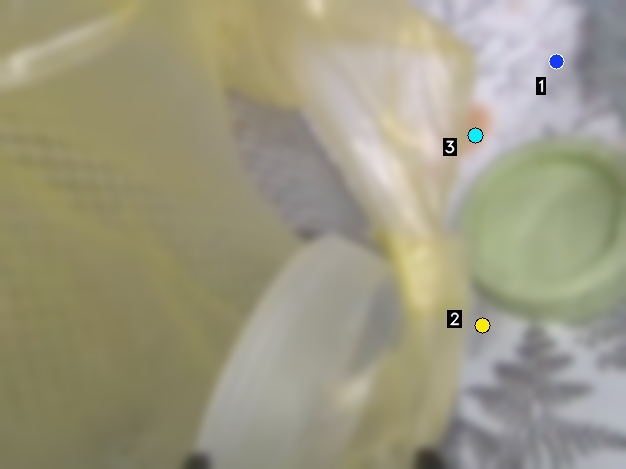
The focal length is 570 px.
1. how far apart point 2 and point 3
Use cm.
10.8 centimetres
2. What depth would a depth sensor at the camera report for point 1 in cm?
31.2 centimetres
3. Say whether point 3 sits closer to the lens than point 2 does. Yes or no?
no
